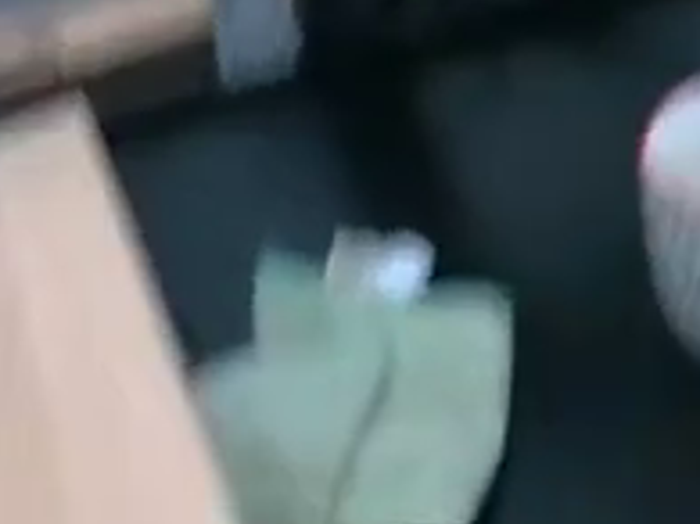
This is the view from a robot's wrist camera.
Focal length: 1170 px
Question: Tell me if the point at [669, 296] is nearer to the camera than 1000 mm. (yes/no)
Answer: yes

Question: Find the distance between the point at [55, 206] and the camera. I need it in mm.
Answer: Around 505 mm.

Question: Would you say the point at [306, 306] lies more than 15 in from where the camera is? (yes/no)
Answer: yes

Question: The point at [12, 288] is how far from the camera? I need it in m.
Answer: Approximately 0.474 m.

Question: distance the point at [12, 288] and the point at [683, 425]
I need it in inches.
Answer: roughly 11.8 in

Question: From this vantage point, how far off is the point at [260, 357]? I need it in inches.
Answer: Depth: 23.5 in.

